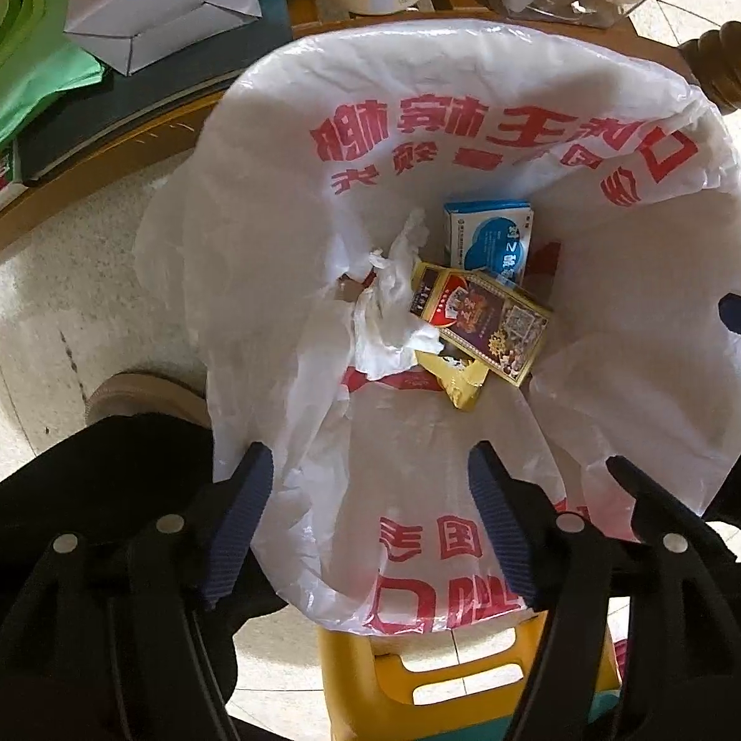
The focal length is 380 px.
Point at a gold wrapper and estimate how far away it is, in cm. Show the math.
Pixel: (458, 382)
Edge pixels: (416, 360), (480, 390)
Span in the image = √((480 - 416)² + (390 - 360)²) = 71 px
Physical span ≈ 5.2 cm
Depth = focal length · physical span / span in the image = 380 · 5.2 / 71 = 27.8 cm
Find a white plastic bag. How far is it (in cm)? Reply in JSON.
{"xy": [654, 405], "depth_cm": 16.4}
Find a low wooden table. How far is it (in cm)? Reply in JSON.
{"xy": [81, 179], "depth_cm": 14.5}
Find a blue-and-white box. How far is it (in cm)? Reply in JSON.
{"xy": [489, 236], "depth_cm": 24.8}
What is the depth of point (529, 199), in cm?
23.0
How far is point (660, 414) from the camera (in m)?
0.159
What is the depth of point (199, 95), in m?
0.120
